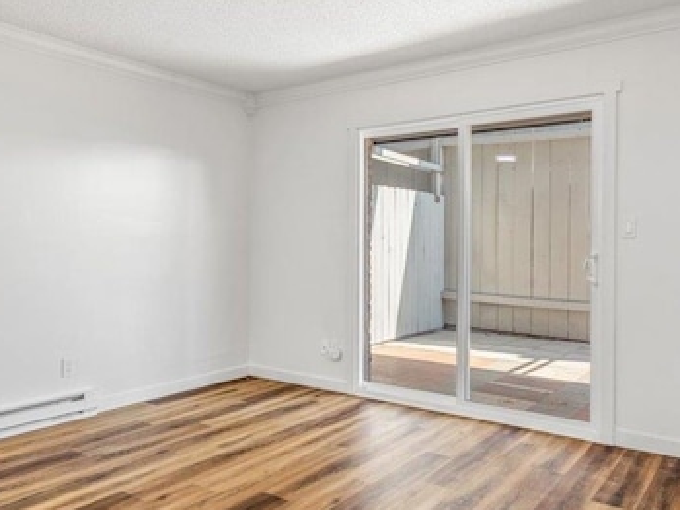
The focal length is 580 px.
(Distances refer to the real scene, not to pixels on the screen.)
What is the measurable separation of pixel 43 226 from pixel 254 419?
6.33 feet

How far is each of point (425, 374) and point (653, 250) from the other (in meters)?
2.27

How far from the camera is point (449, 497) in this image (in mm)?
2797

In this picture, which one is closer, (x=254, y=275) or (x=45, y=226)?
(x=45, y=226)

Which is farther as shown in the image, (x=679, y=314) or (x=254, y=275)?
(x=254, y=275)

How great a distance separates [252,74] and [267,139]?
717 mm

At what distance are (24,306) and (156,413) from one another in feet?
3.77

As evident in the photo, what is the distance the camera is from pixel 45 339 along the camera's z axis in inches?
160

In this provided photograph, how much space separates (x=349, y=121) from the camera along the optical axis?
15.8ft

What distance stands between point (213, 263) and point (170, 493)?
248cm

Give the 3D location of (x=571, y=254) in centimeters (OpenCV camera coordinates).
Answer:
(159, -1, 388)

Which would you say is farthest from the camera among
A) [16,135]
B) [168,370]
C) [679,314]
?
[168,370]

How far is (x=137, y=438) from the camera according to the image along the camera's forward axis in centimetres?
376

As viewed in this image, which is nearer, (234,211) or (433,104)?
(433,104)

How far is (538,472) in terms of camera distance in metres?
3.08

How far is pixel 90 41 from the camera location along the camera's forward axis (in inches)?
160

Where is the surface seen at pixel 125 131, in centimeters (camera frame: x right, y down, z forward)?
(-161, -94, 451)

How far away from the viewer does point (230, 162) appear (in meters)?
5.27

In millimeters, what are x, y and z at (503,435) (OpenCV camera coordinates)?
(1062, 1162, 3699)

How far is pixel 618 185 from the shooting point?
3425 mm

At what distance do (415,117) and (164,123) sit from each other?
202 cm

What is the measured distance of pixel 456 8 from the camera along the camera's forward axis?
10.8 ft

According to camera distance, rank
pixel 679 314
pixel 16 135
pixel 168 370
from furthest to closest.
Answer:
pixel 168 370, pixel 16 135, pixel 679 314
